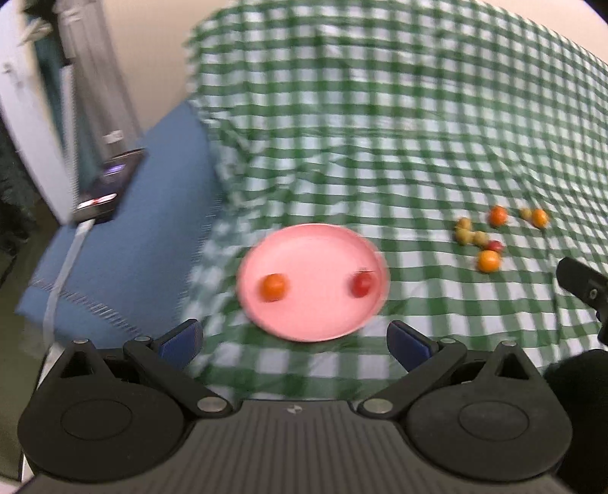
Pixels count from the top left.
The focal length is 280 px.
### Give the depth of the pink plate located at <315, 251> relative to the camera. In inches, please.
The range from the camera to the pink plate located at <315, 251> is 17 inches.

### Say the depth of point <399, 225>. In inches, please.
Point <399, 225> is at a depth of 18 inches.

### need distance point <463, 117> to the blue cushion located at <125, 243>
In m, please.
The direct distance between point <463, 117> and the blue cushion located at <125, 243> works out to 0.77 metres.

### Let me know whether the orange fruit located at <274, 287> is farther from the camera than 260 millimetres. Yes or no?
Yes.

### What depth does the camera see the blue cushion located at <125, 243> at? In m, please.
The distance between the lens and the blue cushion located at <125, 243> is 0.28 metres.

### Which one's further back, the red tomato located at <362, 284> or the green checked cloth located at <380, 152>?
From the camera's viewpoint, the farther of the red tomato located at <362, 284> and the green checked cloth located at <380, 152> is the green checked cloth.

